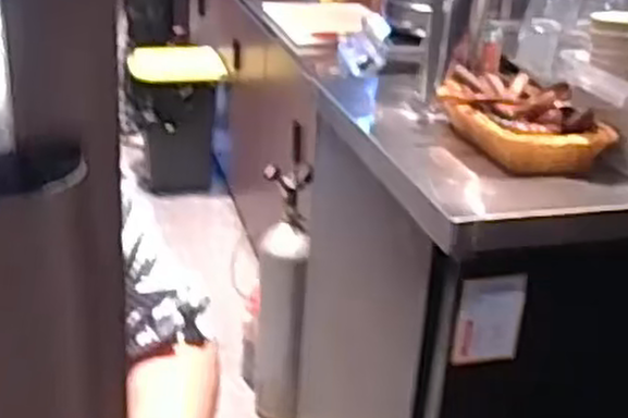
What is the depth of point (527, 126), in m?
1.30
